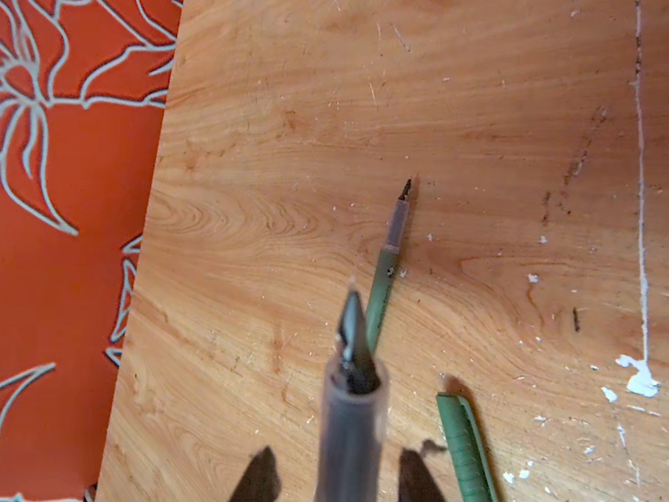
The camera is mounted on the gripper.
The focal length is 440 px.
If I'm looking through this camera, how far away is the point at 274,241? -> around 14.7 in
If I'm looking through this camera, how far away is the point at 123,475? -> around 21.2 in
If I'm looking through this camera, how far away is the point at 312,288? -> around 13.1 in
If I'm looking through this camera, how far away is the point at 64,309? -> around 22.8 in
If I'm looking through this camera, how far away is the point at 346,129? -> around 12.8 in
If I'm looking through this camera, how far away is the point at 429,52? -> around 10.9 in
